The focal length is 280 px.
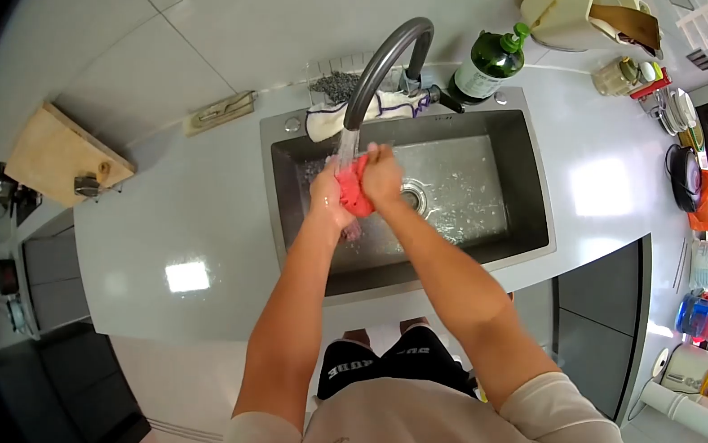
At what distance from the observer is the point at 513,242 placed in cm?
73.9

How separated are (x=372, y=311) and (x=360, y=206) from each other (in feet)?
3.959

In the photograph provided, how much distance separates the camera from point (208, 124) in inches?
22.39

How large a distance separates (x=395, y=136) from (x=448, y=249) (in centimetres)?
48.1

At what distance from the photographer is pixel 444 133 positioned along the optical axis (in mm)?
761

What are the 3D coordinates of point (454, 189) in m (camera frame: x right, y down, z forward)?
(0.298, -0.095, 0.778)

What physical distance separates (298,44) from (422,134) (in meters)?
0.432

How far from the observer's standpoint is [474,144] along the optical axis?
77.1 centimetres

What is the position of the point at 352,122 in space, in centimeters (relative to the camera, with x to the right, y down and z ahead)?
(-0.3, -11.6, 31.1)

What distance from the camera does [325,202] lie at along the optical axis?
0.438 metres

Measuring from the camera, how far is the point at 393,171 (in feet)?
1.550

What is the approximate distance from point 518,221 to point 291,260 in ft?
2.202

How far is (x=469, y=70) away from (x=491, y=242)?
52.6 centimetres

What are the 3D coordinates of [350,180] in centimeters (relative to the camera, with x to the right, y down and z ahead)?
(-0.6, -6.8, 45.6)

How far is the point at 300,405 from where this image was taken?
0.964 ft

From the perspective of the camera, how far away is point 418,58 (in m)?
0.381

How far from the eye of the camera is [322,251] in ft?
1.355
